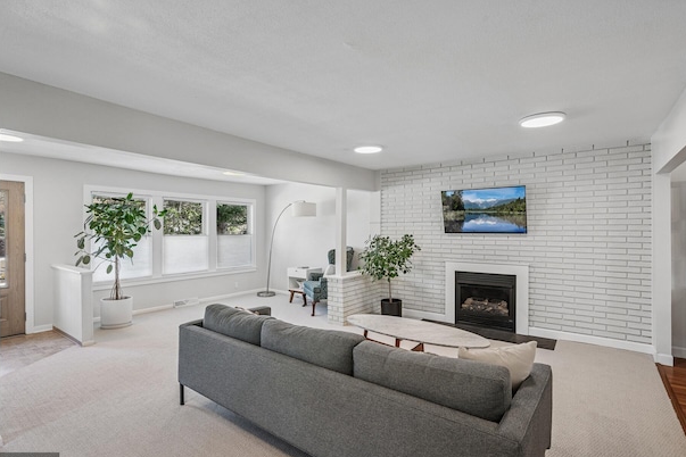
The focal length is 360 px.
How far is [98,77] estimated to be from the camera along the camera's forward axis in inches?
92.0

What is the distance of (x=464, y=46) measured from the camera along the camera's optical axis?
1905 millimetres

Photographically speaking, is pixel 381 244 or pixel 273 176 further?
pixel 381 244

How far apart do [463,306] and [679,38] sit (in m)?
3.95

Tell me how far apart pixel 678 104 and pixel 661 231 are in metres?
1.59

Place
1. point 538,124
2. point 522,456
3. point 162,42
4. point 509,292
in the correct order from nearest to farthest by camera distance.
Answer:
point 522,456
point 162,42
point 538,124
point 509,292

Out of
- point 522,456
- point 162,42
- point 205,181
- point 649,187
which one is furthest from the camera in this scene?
point 205,181

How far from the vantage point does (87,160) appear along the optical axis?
516 centimetres

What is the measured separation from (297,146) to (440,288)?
2996 millimetres

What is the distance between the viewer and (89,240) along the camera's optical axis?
527 centimetres

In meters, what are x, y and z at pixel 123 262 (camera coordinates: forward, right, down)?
(5.77, -3.54, 0.54)

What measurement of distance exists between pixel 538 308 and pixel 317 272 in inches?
144

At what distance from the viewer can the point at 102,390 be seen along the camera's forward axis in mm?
3084

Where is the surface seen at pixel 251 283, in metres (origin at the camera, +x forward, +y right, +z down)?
(7.63, -1.94, 1.18)

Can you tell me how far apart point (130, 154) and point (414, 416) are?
289cm

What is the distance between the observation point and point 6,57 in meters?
2.07

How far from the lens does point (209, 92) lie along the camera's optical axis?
101 inches

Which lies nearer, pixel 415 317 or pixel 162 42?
pixel 162 42

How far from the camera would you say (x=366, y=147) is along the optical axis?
4200 mm

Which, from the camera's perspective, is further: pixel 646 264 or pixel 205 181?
pixel 205 181

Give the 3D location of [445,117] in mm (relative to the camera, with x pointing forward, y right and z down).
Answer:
(3137, 897, -970)

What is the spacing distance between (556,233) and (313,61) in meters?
3.92

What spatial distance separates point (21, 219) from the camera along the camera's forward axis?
4.77 meters
